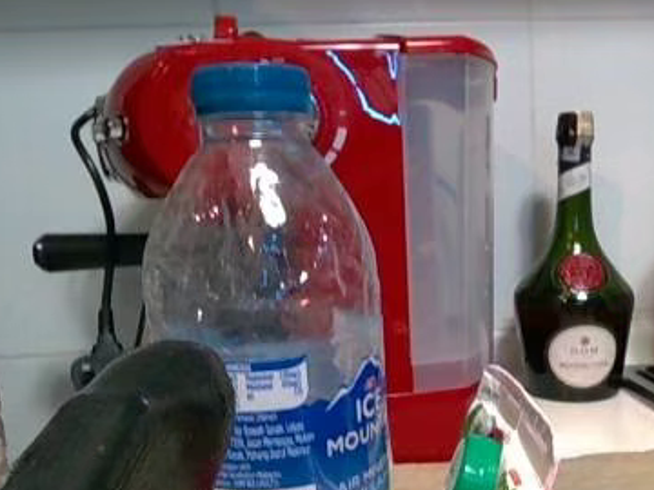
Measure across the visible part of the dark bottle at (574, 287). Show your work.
True span ≈ 23.1 cm
Edge pixels: (574, 113), (574, 400)
Span in pixels = 400 - 113 = 287 px
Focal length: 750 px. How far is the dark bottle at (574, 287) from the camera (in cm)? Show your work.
Distance from the camera = focal length * true span / span in pixels = 750 * 23.1 / 287 = 60.4 cm
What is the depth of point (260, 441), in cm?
16.8
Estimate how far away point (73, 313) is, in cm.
61.9
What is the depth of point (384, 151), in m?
0.448
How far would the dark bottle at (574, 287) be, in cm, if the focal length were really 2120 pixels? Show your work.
Distance from the camera = focal length * true span / span in pixels = 2120 * 23.1 / 287 = 170.6 cm
